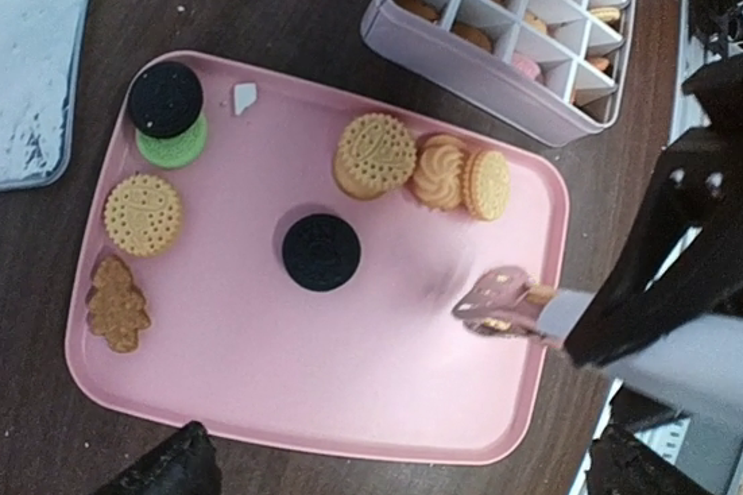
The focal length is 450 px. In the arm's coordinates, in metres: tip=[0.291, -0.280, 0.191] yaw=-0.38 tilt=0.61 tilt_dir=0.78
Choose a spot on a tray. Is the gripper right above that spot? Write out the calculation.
Tray: pixel (362, 370)
Spot straight below the gripper: (323, 346)
Gap right in the picture ≈ 0.024 m
Gap up in the picture ≈ -0.015 m
Picture right, in the arm's axes = (cos(yaw), sin(yaw)) = (cos(-0.38), sin(-0.38)) = (0.929, -0.371)
Picture up, in the arm's axes = (-sin(yaw), cos(yaw)) = (0.371, 0.929)
Move = gap right * picture right + gap up * picture up = 0.024 * (0.929, -0.371) + (-0.015) * (0.371, 0.929) = (0.017, -0.023) m
Goal = tip + move = (0.291, -0.280) + (0.017, -0.023) = (0.308, -0.303) m
Distance to move = sqrt(0.017^2 + (-0.023)^2) = 0.029 m
Lined up (within 0.02 m)? 0.029 >= 0.02, so no
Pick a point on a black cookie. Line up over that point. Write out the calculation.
Black cookie: pixel (320, 247)
Spot straight below the gripper: (323, 346)
Gap right in the picture ≈ -0.003 m
Gap up in the picture ≈ 0.060 m
Picture right, in the arm's axes = (cos(yaw), sin(yaw)) = (cos(-0.38), sin(-0.38)) = (0.929, -0.371)
Picture up, in the arm's axes = (-sin(yaw), cos(yaw)) = (0.371, 0.929)
Move = gap right * picture right + gap up * picture up = -0.003 * (0.929, -0.371) + 0.060 * (0.371, 0.929) = (0.019, 0.057) m
Goal = tip + move = (0.291, -0.280) + (0.019, 0.057) = (0.310, -0.223) m
Distance to move = sqrt(0.019^2 + 0.057^2) = 0.060 m
Lined up to begin with (within 0.02 m)? 0.060 >= 0.02, so no
